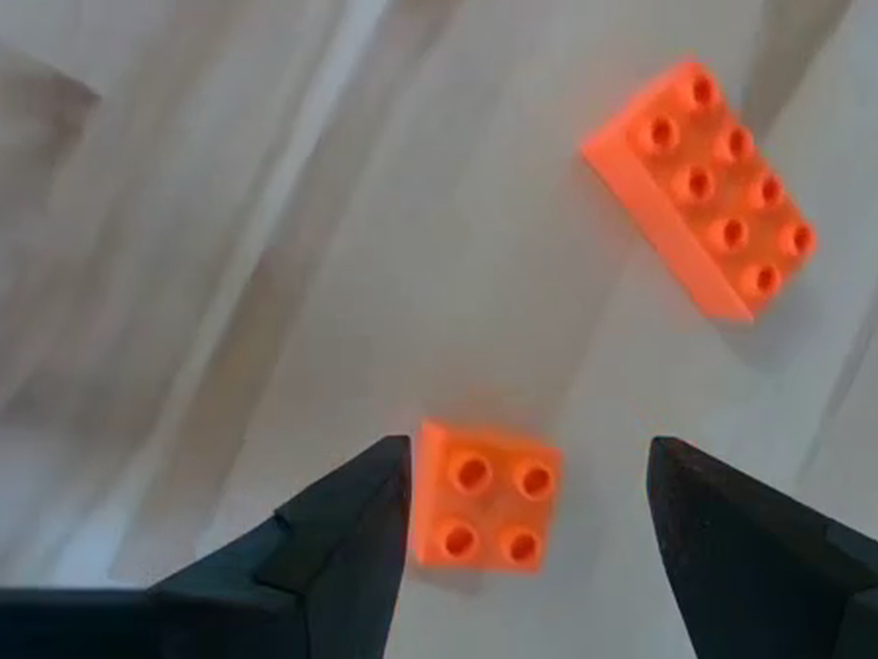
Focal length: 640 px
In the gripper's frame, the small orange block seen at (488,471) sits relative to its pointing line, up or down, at 2.4 centimetres down.
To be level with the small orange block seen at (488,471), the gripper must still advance 4.1 centimetres.
